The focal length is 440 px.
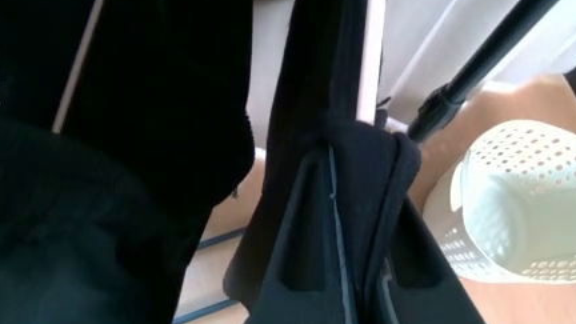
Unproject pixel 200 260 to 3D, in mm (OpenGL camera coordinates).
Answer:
(-231, -264, -1152)

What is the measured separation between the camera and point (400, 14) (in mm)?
707

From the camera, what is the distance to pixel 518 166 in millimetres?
1129

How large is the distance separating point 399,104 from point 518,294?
2.127 feet

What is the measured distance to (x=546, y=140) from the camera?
3.314 feet

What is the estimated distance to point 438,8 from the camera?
71.7cm

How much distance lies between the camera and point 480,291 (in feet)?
3.79

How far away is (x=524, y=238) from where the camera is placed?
118.6 centimetres

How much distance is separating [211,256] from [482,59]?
0.97 m

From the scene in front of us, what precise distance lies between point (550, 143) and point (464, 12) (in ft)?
1.57

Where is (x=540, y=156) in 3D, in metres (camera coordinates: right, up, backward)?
(0.651, 0.014, -1.063)

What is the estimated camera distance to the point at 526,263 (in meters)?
1.13

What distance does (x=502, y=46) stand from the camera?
11.71 inches

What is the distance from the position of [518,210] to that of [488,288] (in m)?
0.25

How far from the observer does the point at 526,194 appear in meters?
1.19

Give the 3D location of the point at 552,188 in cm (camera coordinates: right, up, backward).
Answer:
(72.2, -7.2, -111.9)

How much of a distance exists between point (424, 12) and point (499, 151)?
1.815 ft
